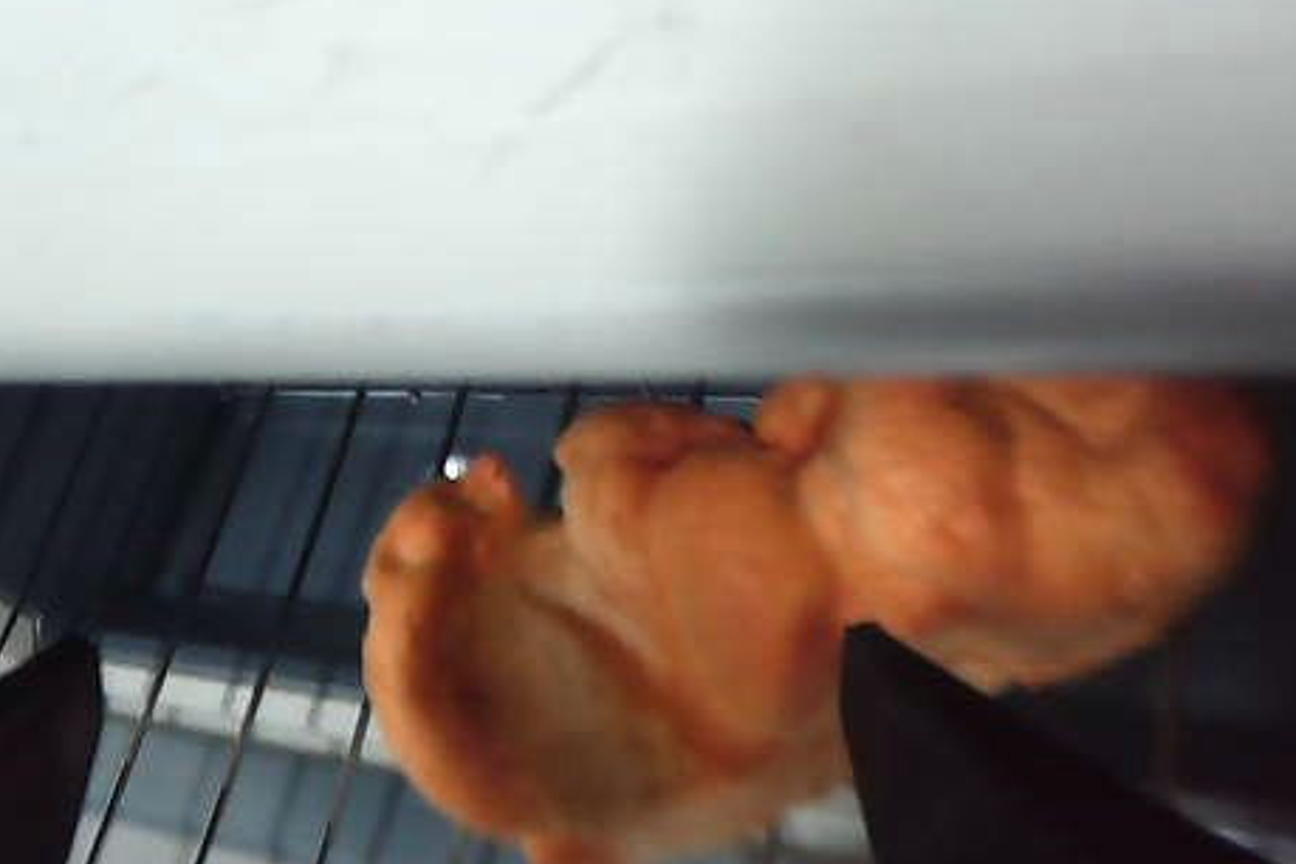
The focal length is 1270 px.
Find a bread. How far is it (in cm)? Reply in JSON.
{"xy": [600, 679], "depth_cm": 14.9}
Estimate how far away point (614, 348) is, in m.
0.067
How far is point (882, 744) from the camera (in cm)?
11.0
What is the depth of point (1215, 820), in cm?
17.3
